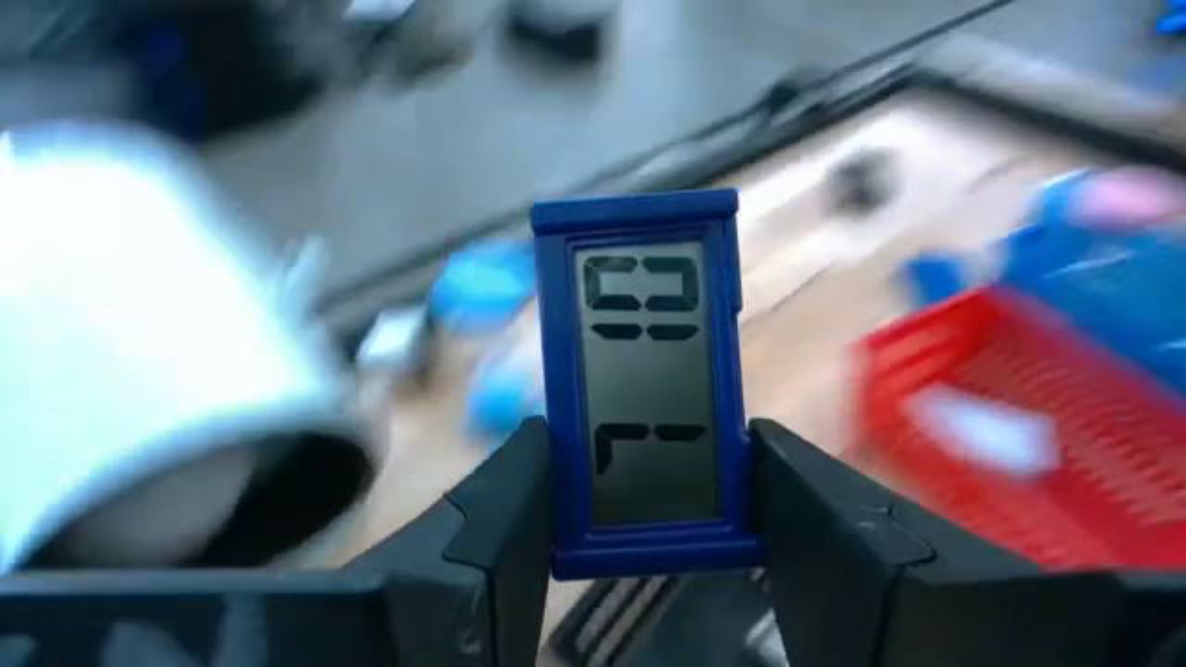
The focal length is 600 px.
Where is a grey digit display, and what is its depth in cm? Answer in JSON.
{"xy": [640, 280], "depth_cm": 9.7}
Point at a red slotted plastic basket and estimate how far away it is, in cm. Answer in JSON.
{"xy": [1094, 515], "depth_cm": 29.4}
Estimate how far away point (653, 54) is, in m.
3.005
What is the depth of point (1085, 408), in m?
0.305
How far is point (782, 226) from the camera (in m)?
0.482
